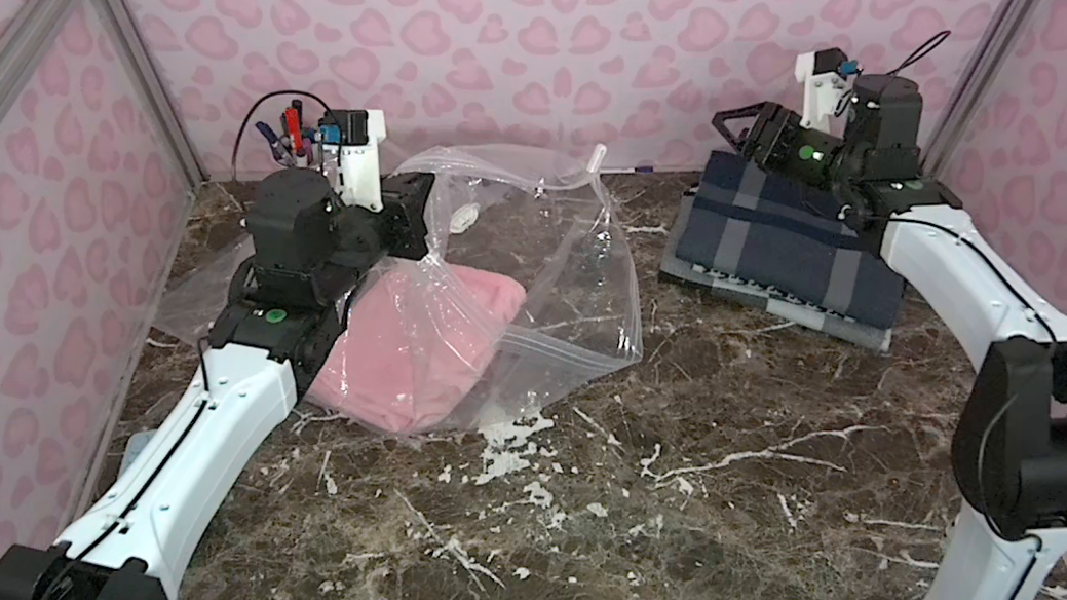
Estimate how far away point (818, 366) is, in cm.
101.0
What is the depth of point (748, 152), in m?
0.829
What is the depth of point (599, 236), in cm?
89.9
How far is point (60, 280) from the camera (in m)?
0.944
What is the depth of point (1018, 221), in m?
1.075
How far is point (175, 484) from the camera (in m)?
0.469
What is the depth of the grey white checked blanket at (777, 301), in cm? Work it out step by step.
True size ≈ 31.5 cm
Endpoints: (662, 259), (892, 343)
Size in pixels = √((892 − 662)² + (343 − 259)²) = 245 px
Focal length ≈ 770 px
Distance = focal length × true size / size in pixels = 770 × 31.5 / 245 = 99.0 cm
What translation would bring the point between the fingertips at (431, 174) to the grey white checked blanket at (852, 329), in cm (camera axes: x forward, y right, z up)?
23.4, 53.0, -18.6
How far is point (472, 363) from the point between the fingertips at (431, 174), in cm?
19.6
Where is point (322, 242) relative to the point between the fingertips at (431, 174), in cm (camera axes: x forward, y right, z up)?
-17.2, -6.6, -6.9
